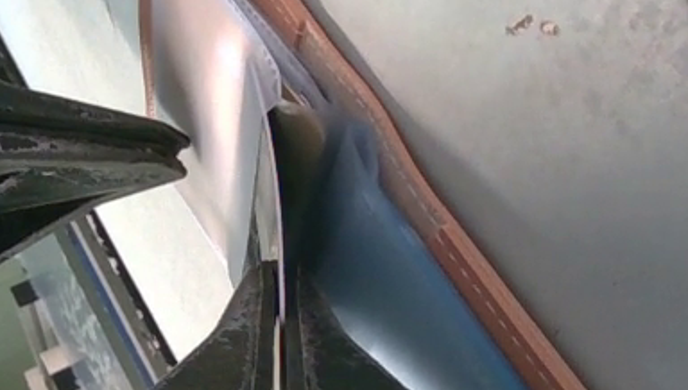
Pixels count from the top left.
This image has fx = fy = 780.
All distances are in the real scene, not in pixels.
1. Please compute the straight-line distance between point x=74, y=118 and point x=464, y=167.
About 3.9 inches.
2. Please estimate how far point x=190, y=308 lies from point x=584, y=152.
About 8.6 inches.
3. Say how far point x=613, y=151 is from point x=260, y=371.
About 1.9 inches.
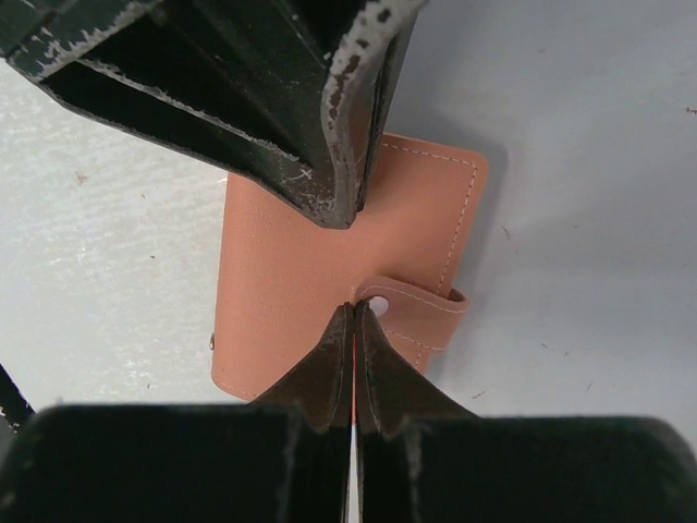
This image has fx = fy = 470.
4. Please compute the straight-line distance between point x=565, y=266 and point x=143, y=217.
About 5.9 inches.
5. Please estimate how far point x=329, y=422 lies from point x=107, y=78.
About 3.0 inches.
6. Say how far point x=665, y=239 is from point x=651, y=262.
About 0.3 inches.
